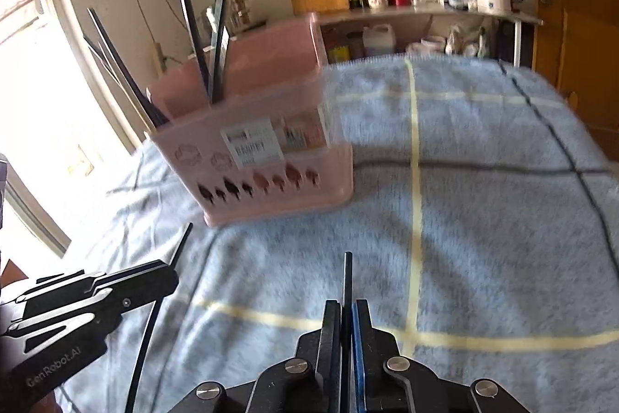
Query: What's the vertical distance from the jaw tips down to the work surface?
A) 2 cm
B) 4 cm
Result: B
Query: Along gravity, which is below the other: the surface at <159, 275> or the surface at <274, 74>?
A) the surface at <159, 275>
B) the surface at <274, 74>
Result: A
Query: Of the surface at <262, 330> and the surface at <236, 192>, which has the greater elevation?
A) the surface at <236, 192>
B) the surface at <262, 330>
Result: A
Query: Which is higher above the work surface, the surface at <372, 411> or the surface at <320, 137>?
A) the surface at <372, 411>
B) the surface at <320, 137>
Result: A
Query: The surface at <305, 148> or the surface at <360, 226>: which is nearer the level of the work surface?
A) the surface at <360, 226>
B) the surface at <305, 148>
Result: A
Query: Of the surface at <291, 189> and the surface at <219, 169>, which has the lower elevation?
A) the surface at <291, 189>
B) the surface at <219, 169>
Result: A
